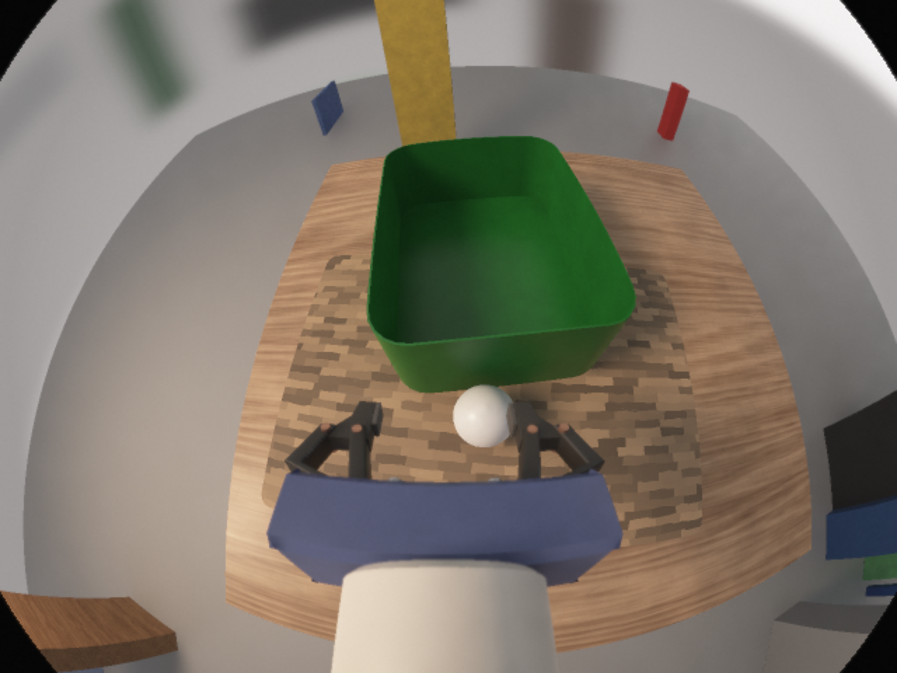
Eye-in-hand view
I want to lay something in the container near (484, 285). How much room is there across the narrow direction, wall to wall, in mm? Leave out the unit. 220
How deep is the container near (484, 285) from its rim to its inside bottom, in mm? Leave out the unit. 107
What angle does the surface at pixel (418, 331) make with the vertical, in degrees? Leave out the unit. 90
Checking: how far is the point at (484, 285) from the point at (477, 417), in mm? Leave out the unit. 181
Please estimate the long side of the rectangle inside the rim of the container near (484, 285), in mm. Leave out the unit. 297
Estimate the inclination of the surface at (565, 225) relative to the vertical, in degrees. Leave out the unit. 0
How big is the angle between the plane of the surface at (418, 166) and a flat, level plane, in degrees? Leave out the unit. 90
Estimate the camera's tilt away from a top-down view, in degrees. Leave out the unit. 29
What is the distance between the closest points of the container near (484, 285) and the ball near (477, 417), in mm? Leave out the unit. 8
